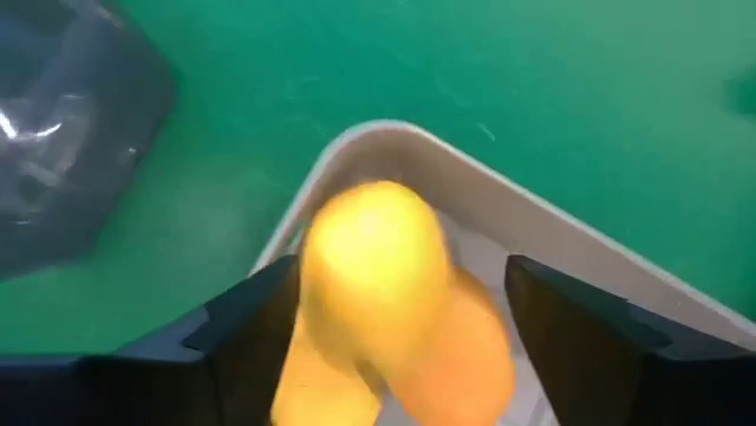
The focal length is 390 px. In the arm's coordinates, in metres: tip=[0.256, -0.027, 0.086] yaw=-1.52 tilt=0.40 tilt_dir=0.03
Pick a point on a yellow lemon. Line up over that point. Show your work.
Yellow lemon: pixel (376, 278)
Spot straight below the gripper: (413, 275)
Error right in the picture ≈ -0.011 m
Error up in the picture ≈ 0.000 m
Picture right, in the arm's axes = (cos(yaw), sin(yaw)) = (cos(-1.52), sin(-1.52)) = (0.051, -0.999)
Picture up, in the arm's axes = (-sin(yaw), cos(yaw)) = (0.999, 0.051)
Move = error right · picture right + error up · picture up = -0.011 · (0.051, -0.999) + 0.000 · (0.999, 0.051) = (-0.001, 0.011) m
New position = tip + move = (0.256, -0.027) + (-0.001, 0.011) = (0.255, -0.016) m
Distance to move = √((-0.001)² + 0.011²) = 0.011 m
Lined up to begin with (within 0.02 m)? 0.011 < 0.02, so yes
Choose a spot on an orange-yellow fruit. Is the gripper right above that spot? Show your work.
Orange-yellow fruit: pixel (473, 354)
Spot straight below the gripper: (413, 275)
Error right in the picture ≈ 0.030 m
Error up in the picture ≈ -0.040 m
Picture right, in the arm's axes = (cos(yaw), sin(yaw)) = (cos(-1.52), sin(-1.52)) = (0.051, -0.999)
Picture up, in the arm's axes = (-sin(yaw), cos(yaw)) = (0.999, 0.051)
Move = error right · picture right + error up · picture up = 0.030 · (0.051, -0.999) + (-0.040) · (0.999, 0.051) = (-0.038, -0.032) m
New position = tip + move = (0.256, -0.027) + (-0.038, -0.032) = (0.218, -0.059) m
Distance to move = √((-0.038)² + (-0.032)²) = 0.050 m
Lined up (within 0.02 m)? 0.050 ≥ 0.02, so no
